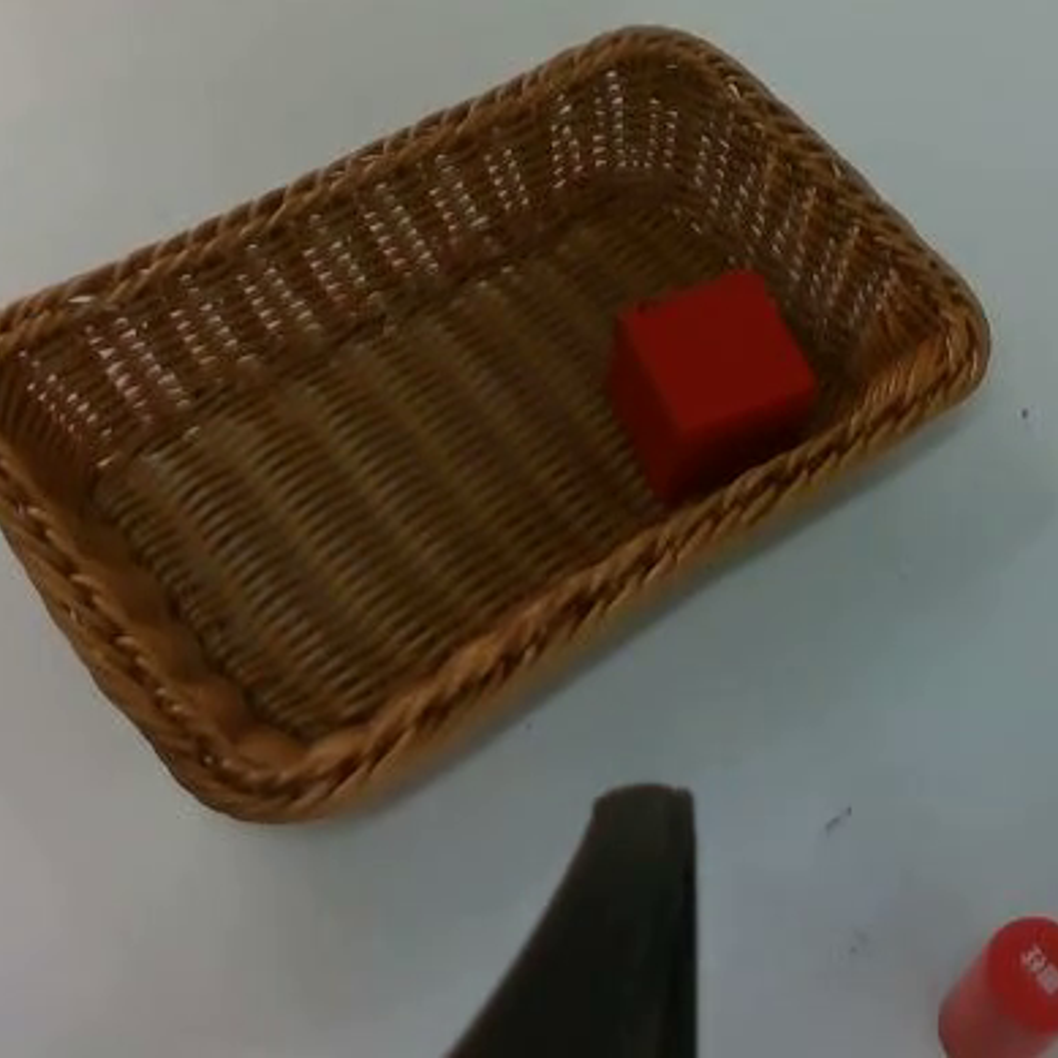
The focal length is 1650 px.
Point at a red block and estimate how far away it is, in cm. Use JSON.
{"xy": [711, 384], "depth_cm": 51.3}
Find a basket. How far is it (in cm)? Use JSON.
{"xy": [300, 461], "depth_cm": 54.6}
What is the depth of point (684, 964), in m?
0.09
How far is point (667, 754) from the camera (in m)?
0.51
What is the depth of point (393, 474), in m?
0.55
